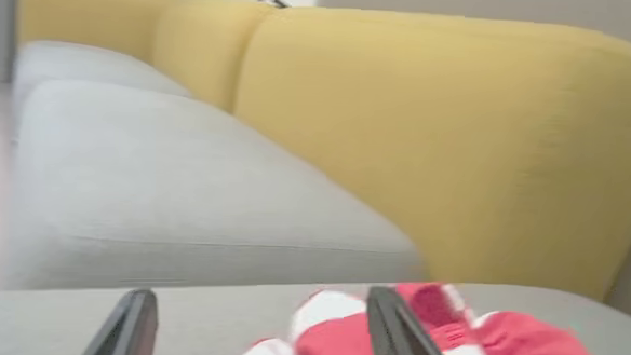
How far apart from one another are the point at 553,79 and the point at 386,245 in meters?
0.31

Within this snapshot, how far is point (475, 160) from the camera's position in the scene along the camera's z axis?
2.670 feet

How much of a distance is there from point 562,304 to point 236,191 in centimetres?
43.5

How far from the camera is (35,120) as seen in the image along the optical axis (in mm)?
1057

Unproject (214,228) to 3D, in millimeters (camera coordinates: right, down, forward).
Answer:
(-125, 63, 648)

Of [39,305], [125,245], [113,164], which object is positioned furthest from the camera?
[113,164]

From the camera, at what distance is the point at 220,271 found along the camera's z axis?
627 millimetres

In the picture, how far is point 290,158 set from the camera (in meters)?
1.11

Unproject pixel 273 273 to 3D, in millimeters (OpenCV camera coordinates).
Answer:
(-53, 122, 664)

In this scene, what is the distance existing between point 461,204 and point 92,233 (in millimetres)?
529

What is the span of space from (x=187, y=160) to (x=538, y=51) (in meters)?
0.52

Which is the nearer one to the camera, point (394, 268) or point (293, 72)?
point (394, 268)

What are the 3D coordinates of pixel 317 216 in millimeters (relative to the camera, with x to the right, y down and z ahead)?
(2, 57, 763)

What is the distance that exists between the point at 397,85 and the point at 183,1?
1785mm

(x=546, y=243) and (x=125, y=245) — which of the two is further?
(x=546, y=243)

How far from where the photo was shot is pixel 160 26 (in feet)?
8.56

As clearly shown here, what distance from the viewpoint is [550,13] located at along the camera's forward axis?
1139 millimetres

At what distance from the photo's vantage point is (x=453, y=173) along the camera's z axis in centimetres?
84.4

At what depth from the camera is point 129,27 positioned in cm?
269.2

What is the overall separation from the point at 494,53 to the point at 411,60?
17.6 centimetres

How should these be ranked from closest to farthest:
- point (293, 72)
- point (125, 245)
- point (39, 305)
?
point (39, 305)
point (125, 245)
point (293, 72)

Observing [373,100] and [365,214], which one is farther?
[373,100]

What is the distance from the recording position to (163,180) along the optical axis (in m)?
0.71
